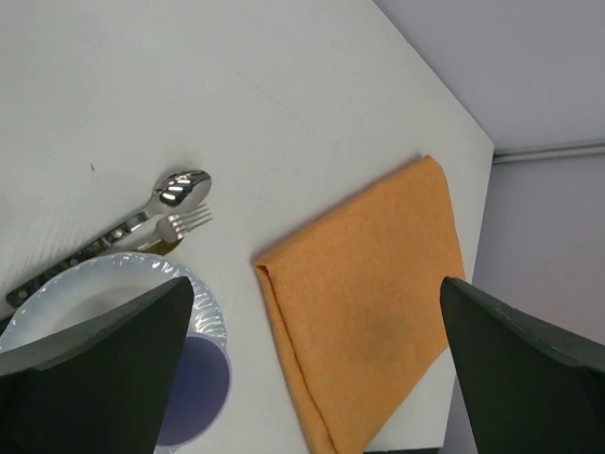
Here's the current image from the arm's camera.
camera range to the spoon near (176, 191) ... 43.6 cm
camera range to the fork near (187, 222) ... 47.0 cm
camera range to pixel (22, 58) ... 36.7 cm
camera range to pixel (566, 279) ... 84.5 cm
